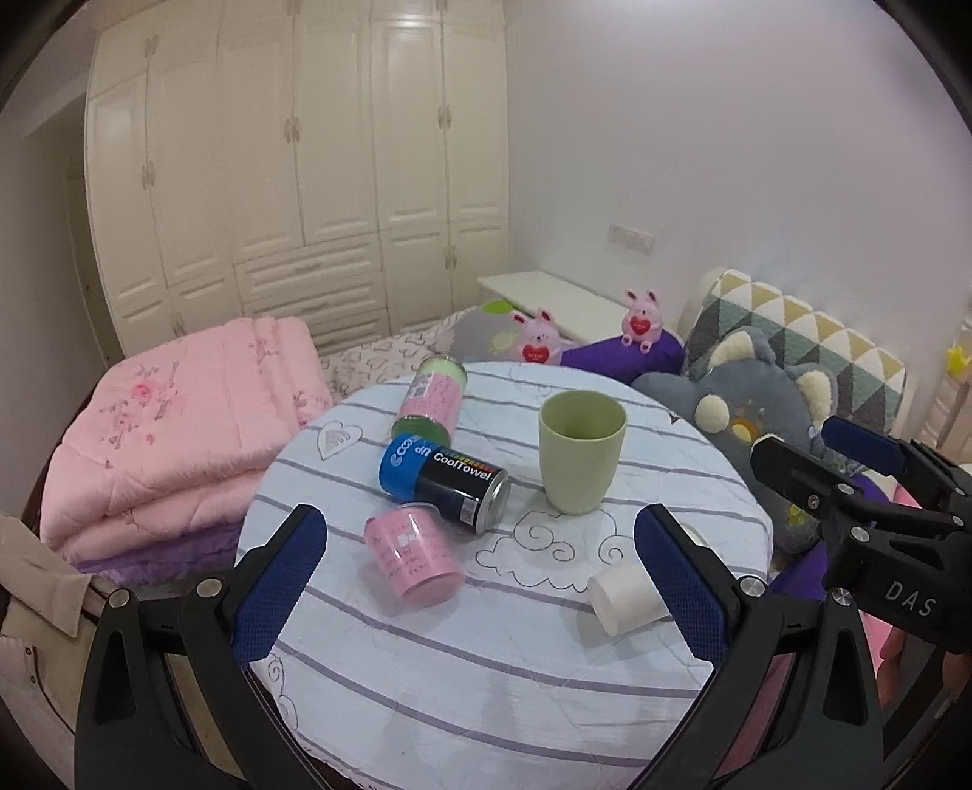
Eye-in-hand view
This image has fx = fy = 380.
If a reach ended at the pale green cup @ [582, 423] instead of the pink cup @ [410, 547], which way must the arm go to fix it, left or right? left
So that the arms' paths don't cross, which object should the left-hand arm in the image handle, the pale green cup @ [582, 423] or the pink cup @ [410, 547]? the pink cup
